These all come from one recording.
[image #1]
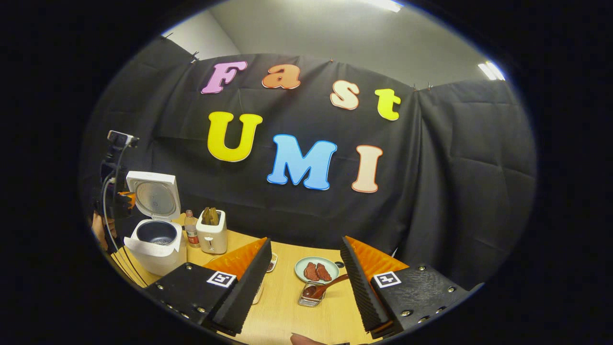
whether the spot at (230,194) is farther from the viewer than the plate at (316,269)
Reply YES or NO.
YES
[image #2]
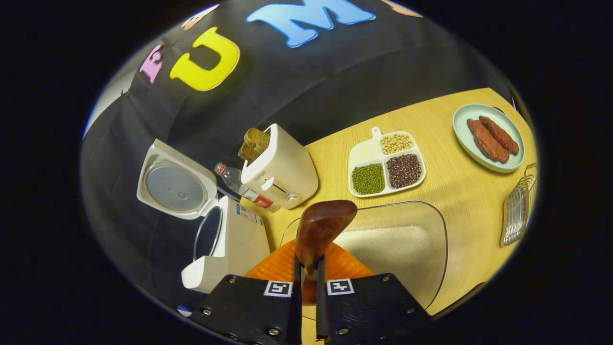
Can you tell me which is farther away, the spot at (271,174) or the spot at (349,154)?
the spot at (349,154)
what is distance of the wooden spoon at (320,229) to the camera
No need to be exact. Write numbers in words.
seventy-seven millimetres
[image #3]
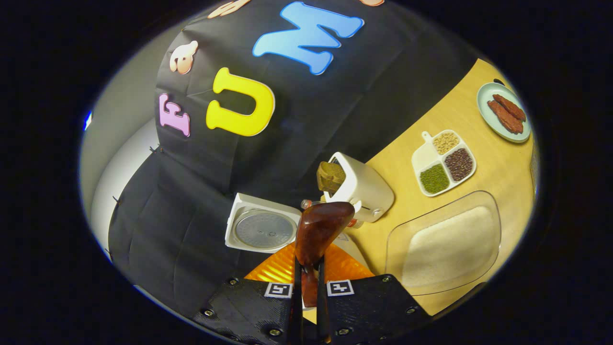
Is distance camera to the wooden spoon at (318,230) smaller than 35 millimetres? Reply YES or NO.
NO
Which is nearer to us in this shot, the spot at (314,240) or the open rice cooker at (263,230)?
the spot at (314,240)
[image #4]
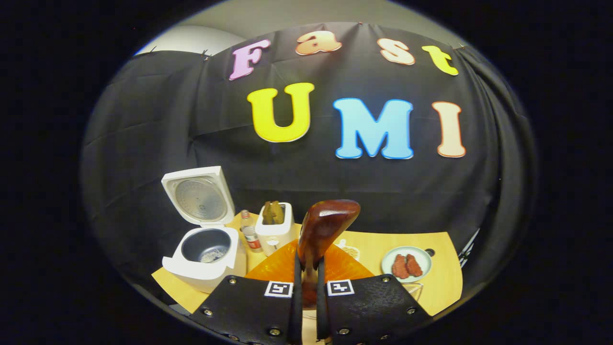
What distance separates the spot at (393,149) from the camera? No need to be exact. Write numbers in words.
five hundred sixty-seven millimetres
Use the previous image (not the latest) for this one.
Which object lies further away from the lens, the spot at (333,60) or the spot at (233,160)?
the spot at (233,160)
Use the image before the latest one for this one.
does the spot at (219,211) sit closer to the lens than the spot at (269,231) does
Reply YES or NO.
NO
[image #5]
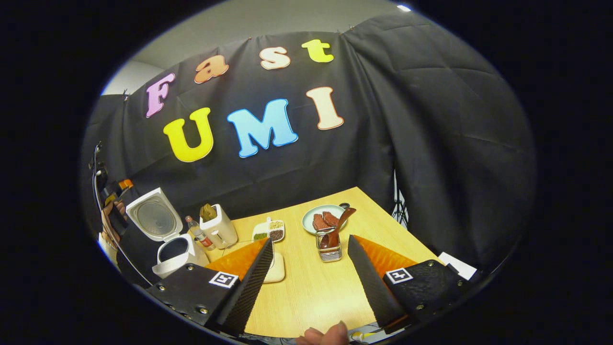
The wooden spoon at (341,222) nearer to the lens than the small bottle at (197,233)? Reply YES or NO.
YES
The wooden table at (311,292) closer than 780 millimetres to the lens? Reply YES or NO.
YES
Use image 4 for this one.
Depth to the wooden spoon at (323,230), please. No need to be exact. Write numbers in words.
seventy-six millimetres
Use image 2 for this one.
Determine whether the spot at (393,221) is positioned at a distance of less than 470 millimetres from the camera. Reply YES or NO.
YES
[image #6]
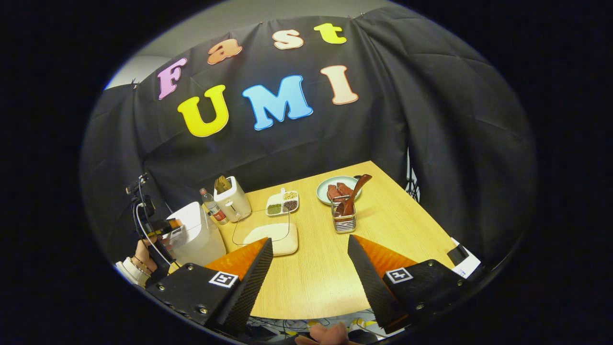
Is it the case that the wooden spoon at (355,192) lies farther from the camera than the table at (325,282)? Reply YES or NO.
YES
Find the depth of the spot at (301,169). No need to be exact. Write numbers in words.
nine hundred seventeen millimetres
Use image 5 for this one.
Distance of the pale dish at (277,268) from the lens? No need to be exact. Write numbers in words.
four hundred fourteen millimetres
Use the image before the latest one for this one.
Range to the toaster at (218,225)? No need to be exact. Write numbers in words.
five hundred twenty-four millimetres
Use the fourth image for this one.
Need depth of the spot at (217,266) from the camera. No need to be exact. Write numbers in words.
two hundred sixty-four millimetres
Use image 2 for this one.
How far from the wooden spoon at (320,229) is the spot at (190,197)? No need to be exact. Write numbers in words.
four hundred nine millimetres
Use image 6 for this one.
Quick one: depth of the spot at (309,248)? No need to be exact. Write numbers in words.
four hundred forty-eight millimetres
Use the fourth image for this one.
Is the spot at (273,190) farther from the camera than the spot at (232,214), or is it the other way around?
the spot at (273,190)
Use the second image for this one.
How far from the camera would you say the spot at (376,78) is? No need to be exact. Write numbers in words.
three hundred forty-two millimetres
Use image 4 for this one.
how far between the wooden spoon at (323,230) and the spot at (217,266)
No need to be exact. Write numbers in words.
three hundred sixty-eight millimetres
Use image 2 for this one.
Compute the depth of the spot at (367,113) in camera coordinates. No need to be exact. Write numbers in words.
four hundred fifty-three millimetres
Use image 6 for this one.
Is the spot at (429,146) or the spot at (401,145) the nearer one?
the spot at (429,146)
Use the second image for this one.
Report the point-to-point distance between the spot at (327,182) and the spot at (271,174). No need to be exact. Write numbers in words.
one hundred fifty-one millimetres
